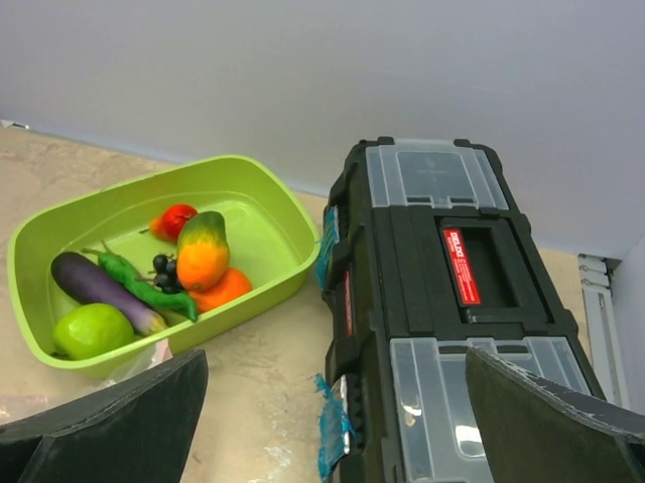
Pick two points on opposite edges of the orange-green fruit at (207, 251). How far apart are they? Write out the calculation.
Actual size ≈ 5.9 cm
Edge pixels: (177, 251), (229, 251)
Size in pixels = 229 − 177 = 52 px
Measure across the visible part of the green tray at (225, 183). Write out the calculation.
Actual size ≈ 36.0 cm
Edge pixels: (15, 312), (308, 215)
Size in pixels = √((308 − 15)² + (312 − 215)²) = 309 px
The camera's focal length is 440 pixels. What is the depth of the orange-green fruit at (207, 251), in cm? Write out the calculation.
Distance from the camera = focal length × actual size ÷ size in pixels = 440 × 5.9 ÷ 52 = 49.9 cm
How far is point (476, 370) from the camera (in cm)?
13.2
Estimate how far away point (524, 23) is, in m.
0.51
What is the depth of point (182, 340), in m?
0.50
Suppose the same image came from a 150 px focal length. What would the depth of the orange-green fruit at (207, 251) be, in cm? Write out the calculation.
Distance from the camera = focal length × actual size ÷ size in pixels = 150 × 5.9 ÷ 52 = 17.0 cm
